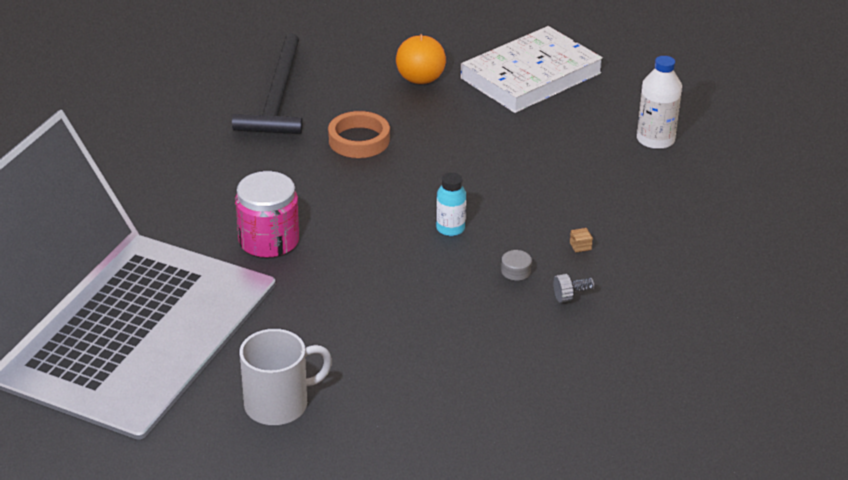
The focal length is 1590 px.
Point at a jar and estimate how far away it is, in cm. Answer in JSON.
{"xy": [267, 214], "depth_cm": 224.8}
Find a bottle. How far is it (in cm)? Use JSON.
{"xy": [659, 105], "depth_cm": 248.3}
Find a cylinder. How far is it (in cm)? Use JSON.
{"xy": [516, 265], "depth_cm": 225.2}
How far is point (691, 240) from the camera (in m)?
2.342
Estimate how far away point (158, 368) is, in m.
2.091
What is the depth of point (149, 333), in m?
2.146
